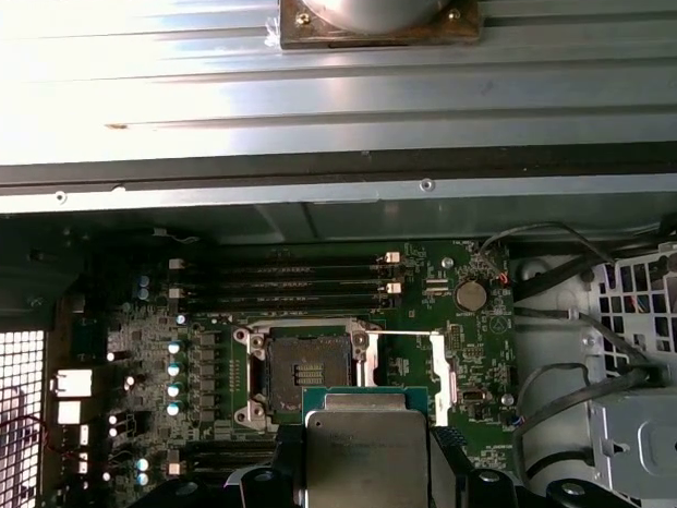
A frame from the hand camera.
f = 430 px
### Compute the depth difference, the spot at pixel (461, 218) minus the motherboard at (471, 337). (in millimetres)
approx. -54 mm

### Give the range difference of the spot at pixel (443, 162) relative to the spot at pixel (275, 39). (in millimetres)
approx. -190 mm

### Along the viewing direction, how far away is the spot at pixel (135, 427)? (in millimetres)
approx. 288 mm

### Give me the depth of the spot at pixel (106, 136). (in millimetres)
approx. 341 mm

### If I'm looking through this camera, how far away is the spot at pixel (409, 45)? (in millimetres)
approx. 344 mm

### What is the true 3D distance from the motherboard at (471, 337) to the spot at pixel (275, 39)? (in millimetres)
approx. 277 mm

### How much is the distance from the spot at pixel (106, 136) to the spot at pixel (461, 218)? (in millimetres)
approx. 283 mm

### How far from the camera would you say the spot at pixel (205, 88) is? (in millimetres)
approx. 344 mm

